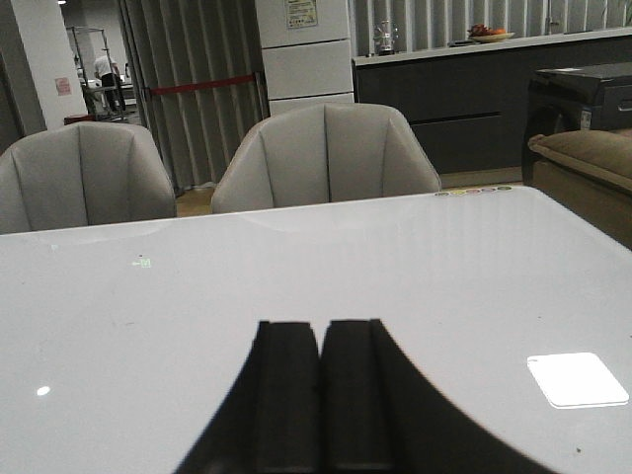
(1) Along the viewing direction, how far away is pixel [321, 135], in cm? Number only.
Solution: 110.0
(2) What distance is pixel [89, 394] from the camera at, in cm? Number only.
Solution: 44.6
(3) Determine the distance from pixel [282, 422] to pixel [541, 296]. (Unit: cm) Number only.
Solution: 50.6
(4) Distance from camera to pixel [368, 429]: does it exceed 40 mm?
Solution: Yes.
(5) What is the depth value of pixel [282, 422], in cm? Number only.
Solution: 8.5
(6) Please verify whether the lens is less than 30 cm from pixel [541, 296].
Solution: No.
